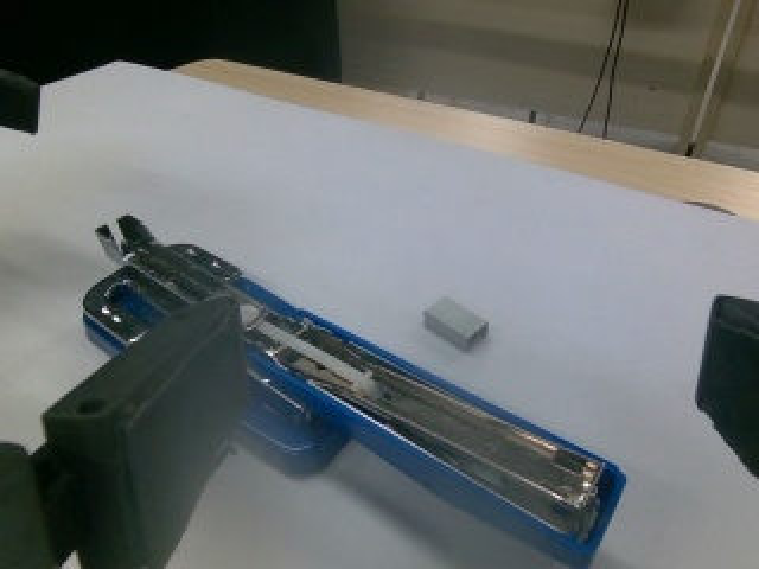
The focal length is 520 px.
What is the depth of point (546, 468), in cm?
12.1
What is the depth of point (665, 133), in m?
1.320
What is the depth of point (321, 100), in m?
0.468
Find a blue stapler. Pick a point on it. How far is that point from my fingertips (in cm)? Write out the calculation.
Where the fingertips would meet: at (466, 313), depth ≈ 11.2 cm
Blue stapler: at (337, 392), depth ≈ 15.0 cm
Forward = object depth − fingertip depth = 15.0 − 11.2 = 3.8 cm
Right of the fingertips ≈ -3.4 cm
Down from the fingertips ≈ 2.5 cm
Distance = √(forward² + right² + down²) = √(3.8² + (-3.4)² + 2.5²) = 5.7 cm
